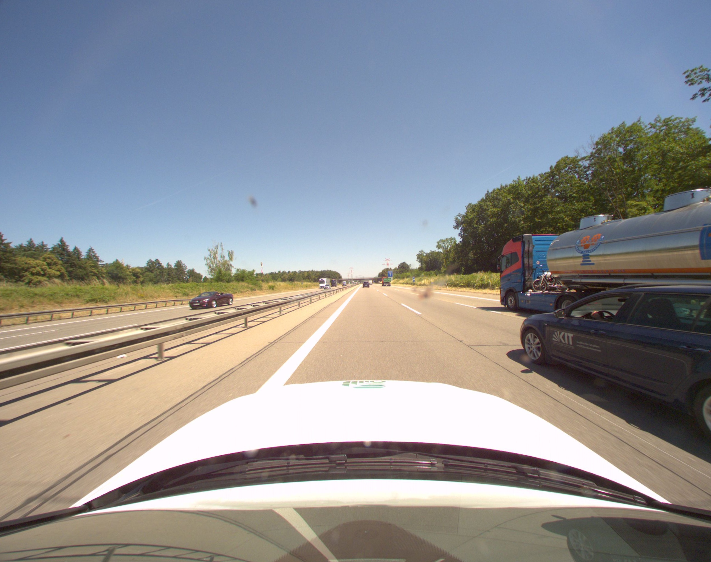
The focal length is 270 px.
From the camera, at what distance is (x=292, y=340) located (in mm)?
7076

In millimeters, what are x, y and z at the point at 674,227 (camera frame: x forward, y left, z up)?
(6470, -7642, 1234)

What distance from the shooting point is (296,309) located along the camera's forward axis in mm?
15615

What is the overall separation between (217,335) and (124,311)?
24.3 m

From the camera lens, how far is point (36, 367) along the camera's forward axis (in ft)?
10.4

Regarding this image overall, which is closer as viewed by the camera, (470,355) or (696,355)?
(696,355)

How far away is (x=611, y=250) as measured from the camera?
8.07 m

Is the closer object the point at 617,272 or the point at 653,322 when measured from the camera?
the point at 653,322

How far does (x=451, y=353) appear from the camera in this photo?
5642mm

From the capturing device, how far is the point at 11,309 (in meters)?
18.9

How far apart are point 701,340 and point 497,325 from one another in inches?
257

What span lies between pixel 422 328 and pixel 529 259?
690 cm

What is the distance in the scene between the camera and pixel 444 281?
171 ft

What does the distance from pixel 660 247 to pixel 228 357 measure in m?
10.7

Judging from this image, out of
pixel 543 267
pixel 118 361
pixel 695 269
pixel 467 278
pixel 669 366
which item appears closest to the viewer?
pixel 669 366

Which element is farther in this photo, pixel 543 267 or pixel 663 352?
pixel 543 267

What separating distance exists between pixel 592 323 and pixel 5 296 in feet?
110

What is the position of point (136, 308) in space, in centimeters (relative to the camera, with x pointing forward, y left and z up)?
(2659, 2242, -287)

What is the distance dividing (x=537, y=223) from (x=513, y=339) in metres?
41.6

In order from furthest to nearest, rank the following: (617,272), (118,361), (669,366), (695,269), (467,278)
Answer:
1. (467,278)
2. (617,272)
3. (695,269)
4. (118,361)
5. (669,366)

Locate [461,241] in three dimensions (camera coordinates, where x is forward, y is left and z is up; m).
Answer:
(69.29, -26.30, 9.64)

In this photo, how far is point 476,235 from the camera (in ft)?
179

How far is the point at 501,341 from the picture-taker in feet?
21.6
